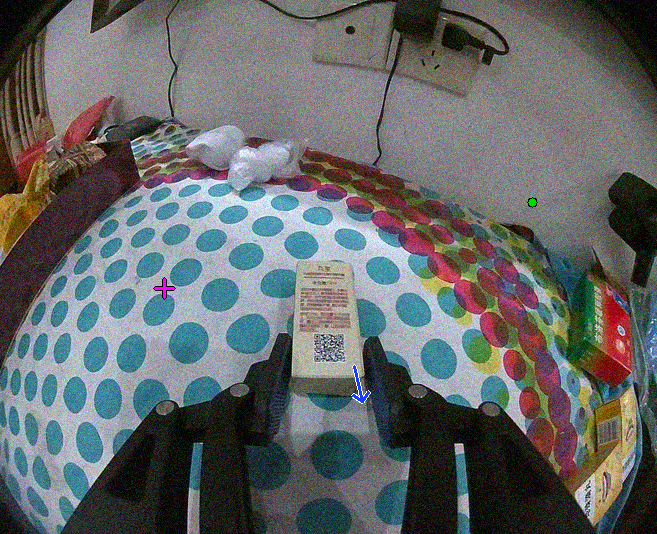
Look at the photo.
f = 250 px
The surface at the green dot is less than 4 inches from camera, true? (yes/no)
No.
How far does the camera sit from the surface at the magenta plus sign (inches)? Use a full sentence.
From where the picture was taken, the surface at the magenta plus sign is about 5.6 inches away.
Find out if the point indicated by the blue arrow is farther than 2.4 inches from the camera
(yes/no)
Yes.
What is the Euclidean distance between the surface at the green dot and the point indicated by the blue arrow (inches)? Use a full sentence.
The surface at the green dot and the point indicated by the blue arrow are 10.7 inches apart.
